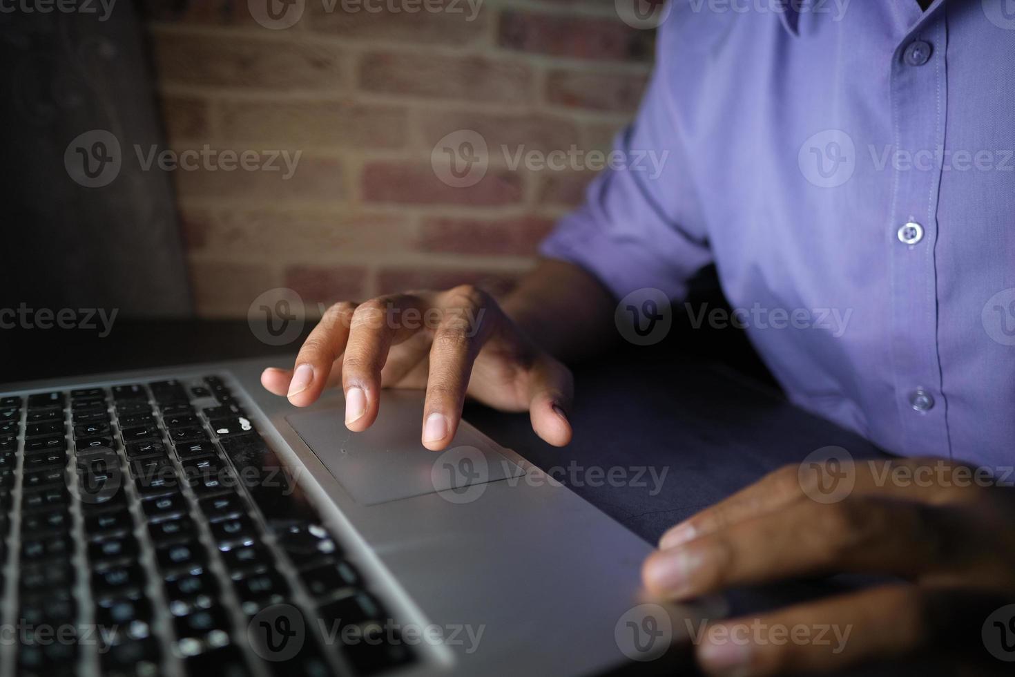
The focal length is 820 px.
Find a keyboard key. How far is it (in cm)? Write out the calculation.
Location: (308, 545)
Edges: (278, 537), (340, 553)
Size in the image = sqrt((340 - 278)^2 + (553 - 537)^2) = 64 px
Physical size: about 1.9 cm
Depth = focal length * physical size / size in the image = 820 * 1.9 / 64 = 24.3 cm
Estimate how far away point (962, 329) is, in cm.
36.5
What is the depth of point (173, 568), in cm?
22.9
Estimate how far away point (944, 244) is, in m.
0.36
